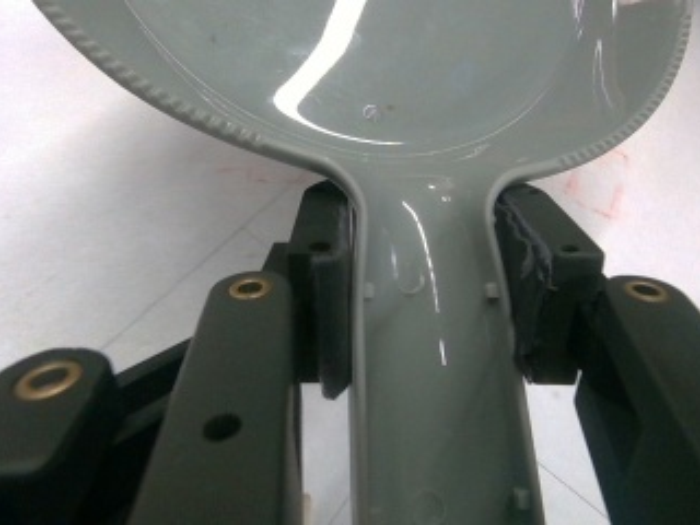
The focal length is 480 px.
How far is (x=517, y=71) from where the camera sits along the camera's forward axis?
13.8cm

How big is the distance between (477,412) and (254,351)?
4.3 cm

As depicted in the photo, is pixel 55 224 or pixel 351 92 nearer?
pixel 351 92

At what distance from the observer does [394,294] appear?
9.4cm

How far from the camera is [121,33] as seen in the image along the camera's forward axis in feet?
0.354

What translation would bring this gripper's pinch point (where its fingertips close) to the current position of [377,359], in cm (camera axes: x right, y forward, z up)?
(-0.9, -1.8, -2.3)

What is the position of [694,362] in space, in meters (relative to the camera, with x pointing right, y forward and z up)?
(0.046, 0.059, -0.013)

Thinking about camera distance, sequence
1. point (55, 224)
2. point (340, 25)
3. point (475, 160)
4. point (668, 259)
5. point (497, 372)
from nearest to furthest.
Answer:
point (497, 372), point (475, 160), point (340, 25), point (55, 224), point (668, 259)

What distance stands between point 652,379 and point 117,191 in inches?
7.50

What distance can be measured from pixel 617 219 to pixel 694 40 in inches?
6.50

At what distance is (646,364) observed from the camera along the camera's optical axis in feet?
0.195

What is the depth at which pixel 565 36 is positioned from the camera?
0.472 ft

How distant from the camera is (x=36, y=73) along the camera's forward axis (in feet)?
0.695

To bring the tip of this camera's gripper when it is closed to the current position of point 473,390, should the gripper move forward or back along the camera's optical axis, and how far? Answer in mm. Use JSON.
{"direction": "back", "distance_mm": 22}

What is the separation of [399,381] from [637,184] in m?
0.196

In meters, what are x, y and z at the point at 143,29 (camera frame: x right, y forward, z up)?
(-0.050, 0.119, 0.056)

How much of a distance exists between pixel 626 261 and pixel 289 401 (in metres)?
0.191

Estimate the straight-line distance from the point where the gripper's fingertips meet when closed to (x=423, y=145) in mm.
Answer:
33

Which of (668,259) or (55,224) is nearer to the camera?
(55,224)

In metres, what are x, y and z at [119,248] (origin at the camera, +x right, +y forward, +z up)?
(-0.084, 0.180, 0.005)

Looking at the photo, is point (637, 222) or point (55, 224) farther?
point (637, 222)

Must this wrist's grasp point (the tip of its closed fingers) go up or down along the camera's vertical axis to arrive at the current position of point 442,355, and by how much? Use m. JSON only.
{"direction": "down", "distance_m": 0.022}

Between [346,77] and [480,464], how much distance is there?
103mm

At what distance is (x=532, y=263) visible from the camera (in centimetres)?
8.3

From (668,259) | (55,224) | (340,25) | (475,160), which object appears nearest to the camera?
(475,160)

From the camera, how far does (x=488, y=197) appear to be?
0.099 meters

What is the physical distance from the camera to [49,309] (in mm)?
167
